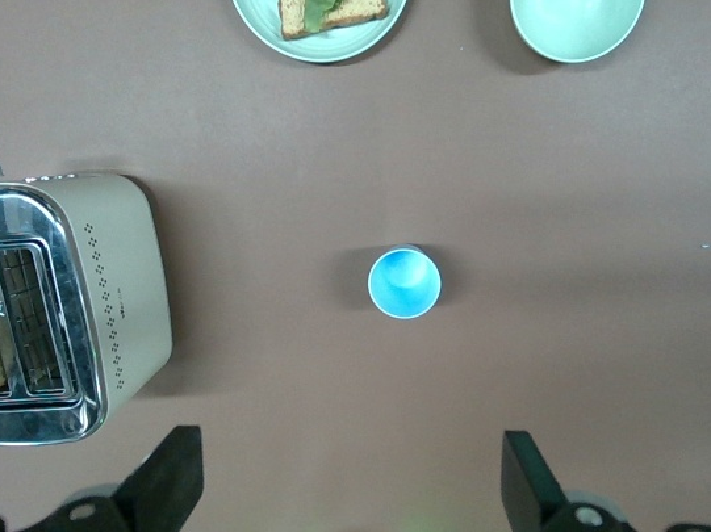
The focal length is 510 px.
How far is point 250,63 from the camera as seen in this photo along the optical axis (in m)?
0.582

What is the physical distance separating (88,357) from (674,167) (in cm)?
65.9

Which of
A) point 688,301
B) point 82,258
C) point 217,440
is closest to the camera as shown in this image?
point 82,258

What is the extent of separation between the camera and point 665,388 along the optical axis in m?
0.637

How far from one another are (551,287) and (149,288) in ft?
1.557

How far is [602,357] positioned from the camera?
63.3 cm

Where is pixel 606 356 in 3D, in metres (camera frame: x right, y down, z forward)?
(0.322, 0.116, 0.632)

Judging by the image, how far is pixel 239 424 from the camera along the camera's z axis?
0.689 m

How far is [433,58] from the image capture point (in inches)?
22.29

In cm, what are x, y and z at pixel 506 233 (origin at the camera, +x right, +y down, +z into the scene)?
(18.3, -4.0, 60.6)

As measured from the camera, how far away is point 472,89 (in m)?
0.571

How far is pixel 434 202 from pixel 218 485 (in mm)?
486

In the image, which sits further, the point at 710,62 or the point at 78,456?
the point at 78,456

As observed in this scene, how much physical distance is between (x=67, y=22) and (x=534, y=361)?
681 mm

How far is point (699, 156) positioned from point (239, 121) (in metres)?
0.538

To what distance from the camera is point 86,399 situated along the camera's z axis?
494mm

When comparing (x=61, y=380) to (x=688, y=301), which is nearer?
(x=61, y=380)

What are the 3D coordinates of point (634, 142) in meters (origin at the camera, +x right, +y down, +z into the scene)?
(0.324, -0.144, 0.570)

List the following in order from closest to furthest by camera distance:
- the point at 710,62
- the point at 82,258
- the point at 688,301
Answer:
the point at 82,258, the point at 710,62, the point at 688,301

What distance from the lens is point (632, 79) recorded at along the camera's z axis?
1.821 feet

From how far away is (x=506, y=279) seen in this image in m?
0.619

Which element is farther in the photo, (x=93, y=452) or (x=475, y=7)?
(x=93, y=452)

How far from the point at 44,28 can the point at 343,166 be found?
0.368 metres
